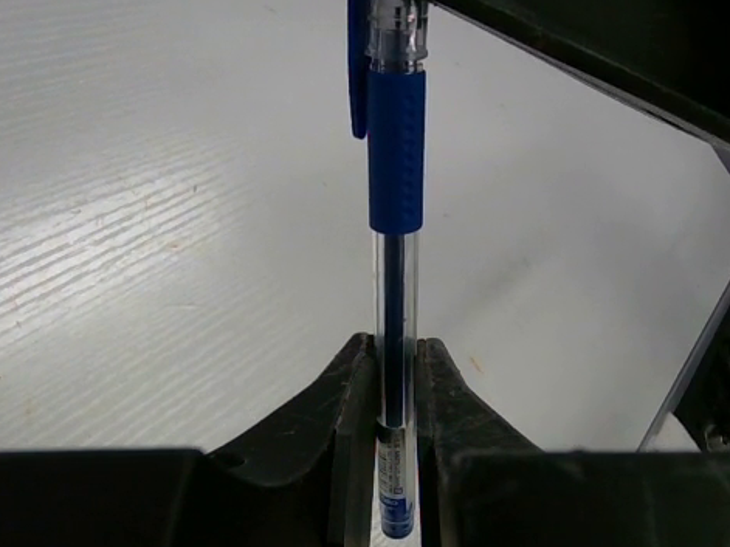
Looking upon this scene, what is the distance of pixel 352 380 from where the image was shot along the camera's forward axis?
112mm

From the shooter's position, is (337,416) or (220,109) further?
(220,109)

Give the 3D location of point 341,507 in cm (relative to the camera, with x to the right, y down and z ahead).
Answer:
(-0.3, 3.2, 8.3)

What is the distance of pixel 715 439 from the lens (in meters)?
0.42

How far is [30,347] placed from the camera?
22.6 centimetres

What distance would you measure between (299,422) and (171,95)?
0.797 ft

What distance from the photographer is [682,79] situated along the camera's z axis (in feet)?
0.32

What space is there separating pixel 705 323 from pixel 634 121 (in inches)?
7.69

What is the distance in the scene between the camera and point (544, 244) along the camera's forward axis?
0.40m

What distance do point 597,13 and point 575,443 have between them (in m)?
0.31

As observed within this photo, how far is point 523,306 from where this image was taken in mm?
370

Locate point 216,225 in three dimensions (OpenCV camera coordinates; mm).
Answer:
(-67, -22, 283)

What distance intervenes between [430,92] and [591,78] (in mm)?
311

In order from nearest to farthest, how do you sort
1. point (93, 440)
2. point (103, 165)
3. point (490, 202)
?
point (93, 440) < point (103, 165) < point (490, 202)

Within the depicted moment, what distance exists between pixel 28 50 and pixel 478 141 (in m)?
0.26

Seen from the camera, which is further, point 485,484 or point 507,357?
point 507,357

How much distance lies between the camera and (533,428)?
337mm

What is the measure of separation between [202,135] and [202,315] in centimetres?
9.0

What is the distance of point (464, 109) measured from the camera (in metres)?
0.41

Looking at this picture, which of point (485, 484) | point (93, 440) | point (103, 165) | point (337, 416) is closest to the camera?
point (485, 484)

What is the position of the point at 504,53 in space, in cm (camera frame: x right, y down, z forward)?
(10.8, -17.1, 46.4)

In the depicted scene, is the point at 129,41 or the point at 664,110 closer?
the point at 664,110

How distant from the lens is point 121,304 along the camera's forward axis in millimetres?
248
